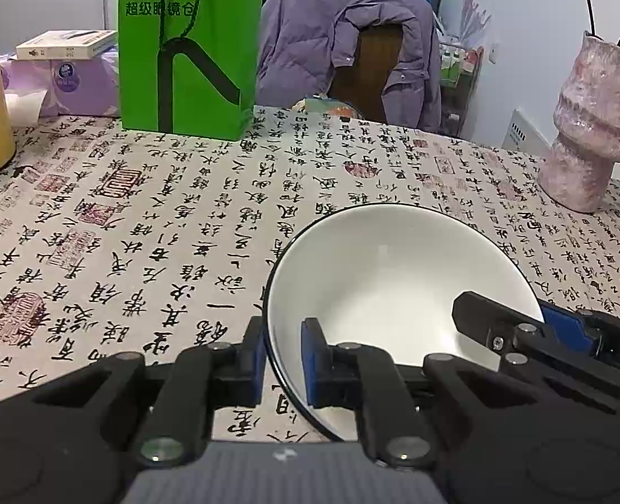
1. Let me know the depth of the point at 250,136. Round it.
about 56 centimeters
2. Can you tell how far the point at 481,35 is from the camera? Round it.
about 181 centimeters
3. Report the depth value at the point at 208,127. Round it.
about 53 centimeters
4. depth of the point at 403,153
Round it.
about 58 centimeters
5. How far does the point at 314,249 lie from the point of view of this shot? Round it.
about 18 centimeters
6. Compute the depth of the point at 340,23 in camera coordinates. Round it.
about 105 centimeters
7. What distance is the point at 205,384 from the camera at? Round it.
about 8 centimeters
